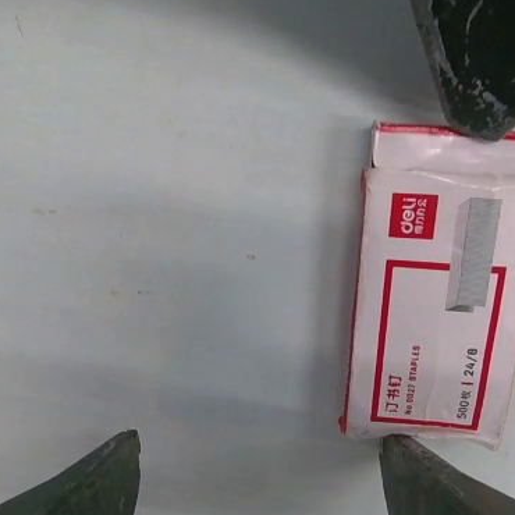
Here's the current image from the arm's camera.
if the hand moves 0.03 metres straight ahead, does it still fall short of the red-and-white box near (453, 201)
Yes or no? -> no
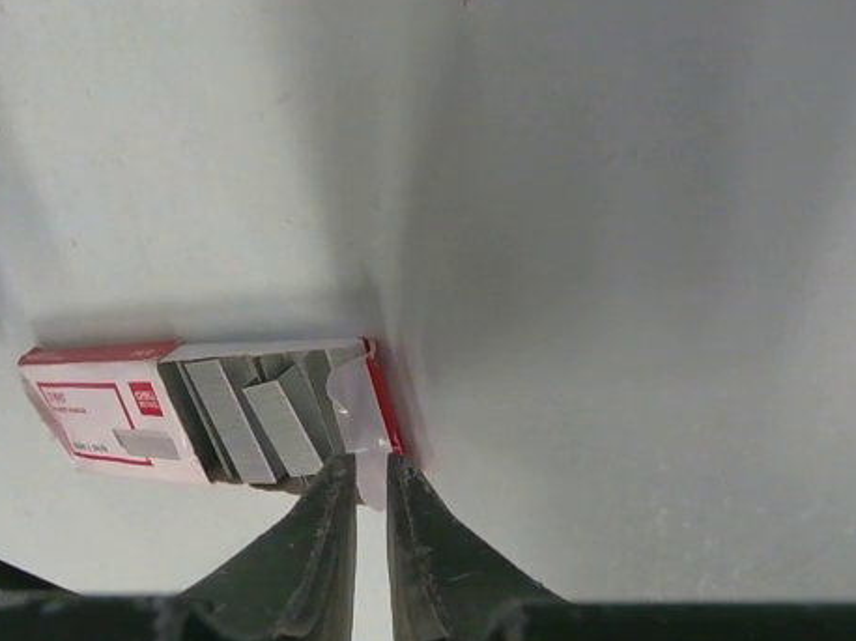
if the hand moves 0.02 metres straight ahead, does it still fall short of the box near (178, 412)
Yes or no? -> yes
